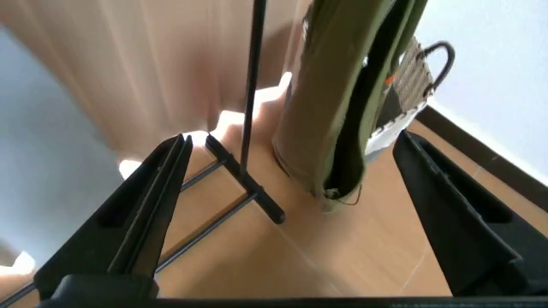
Q1. The spot at pixel [304, 237] vs the spot at pixel [165, 36]: is the first one nearer the camera? Format: JSON
A1. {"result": false}

Q2. Camera-to-spot at pixel [276, 244] range in millimetres? Format: JSON
A2. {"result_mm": 851}

Q3. what's the gap in depth from the spot at pixel [135, 72] to the spot at pixel [372, 269]
(Unit: millimetres) Format: JSON
A3. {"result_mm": 255}

Q4. Has the spot at pixel [306, 293] got more than 2000 mm of space between it and the camera? Format: JSON
A4. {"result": false}

Q5. Report the depth value at the spot at pixel [151, 30]. (Unit: millimetres) Format: JSON
A5. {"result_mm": 564}

Q6. What is the distance between the spot at pixel [372, 269] and the spot at pixel [306, 293], measured point to point in millimetres? Format: JSON
A6. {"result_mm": 224}

